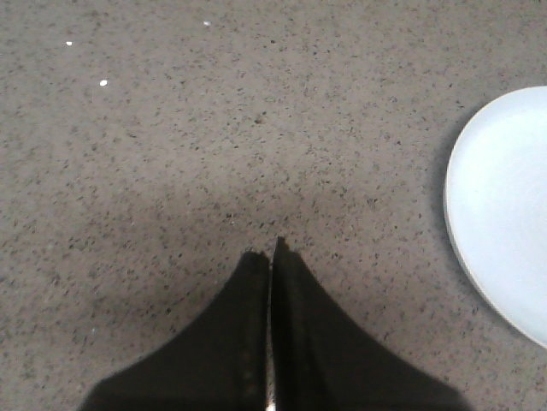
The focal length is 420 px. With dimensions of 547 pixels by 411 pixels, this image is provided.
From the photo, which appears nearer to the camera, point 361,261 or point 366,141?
point 361,261

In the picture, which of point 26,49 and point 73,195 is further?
point 26,49

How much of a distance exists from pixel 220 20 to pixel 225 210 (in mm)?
145

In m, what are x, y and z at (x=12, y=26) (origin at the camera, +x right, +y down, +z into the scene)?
(-0.180, -0.110, 0.290)

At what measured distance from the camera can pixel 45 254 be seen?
0.797 ft

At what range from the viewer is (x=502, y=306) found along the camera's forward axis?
0.792 feet

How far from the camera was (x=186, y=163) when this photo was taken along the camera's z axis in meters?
0.270

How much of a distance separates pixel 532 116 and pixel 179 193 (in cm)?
25.0

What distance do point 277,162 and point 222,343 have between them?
210mm

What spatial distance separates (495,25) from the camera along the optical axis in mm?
335

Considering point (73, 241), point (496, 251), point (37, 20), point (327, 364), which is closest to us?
point (327, 364)

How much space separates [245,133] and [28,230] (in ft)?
0.469

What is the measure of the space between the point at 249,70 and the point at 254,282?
22.6cm

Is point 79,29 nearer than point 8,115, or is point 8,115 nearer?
point 8,115

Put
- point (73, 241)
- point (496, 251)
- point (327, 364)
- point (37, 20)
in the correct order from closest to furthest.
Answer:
point (327, 364) < point (73, 241) < point (496, 251) < point (37, 20)

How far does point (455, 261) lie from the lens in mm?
267

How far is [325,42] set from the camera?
31.4 centimetres

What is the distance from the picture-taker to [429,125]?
0.298m

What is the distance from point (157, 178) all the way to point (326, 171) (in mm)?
109

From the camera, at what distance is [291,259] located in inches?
4.45

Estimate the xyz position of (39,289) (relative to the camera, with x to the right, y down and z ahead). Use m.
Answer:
(-0.131, 0.058, 0.236)

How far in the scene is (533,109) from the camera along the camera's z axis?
11.73 inches

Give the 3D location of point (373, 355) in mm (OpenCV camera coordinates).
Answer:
(16, 28, 70)
